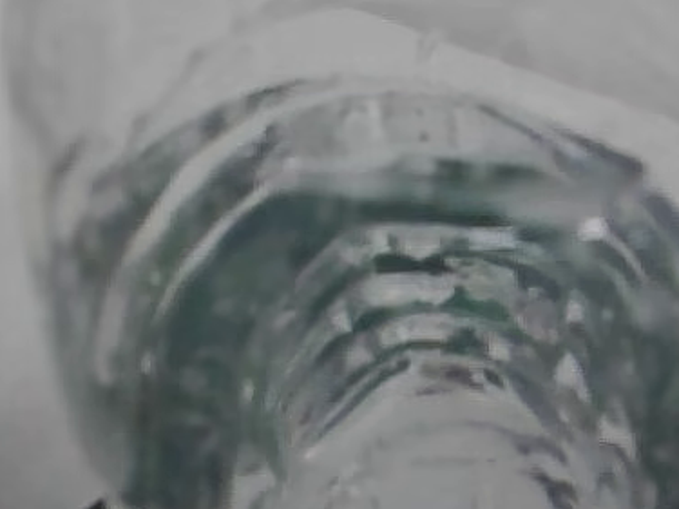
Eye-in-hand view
Prompt: Which is the more faraway one, the point at (6, 424) or the point at (15, 241)?
Response: The point at (15, 241).

Prompt: The point at (6, 424) from the point at (51, 451), distance? Roughly is fine. Write numbers in words.
Response: Two centimetres.

Prompt: Compute the depth of the point at (51, 451) in camera coordinates. Roughly is fine. Write numbers in words.
Response: Thirty centimetres.

Prompt: In this picture, how far from the camera is the point at (29, 328)? Roughly is fine. Write numbers in words.
Response: Thirty-four centimetres.

Prompt: In the actual world, the point at (29, 328) is how far from the point at (15, 241)? Roughly is fine. Write numbers in words.
Response: Five centimetres.

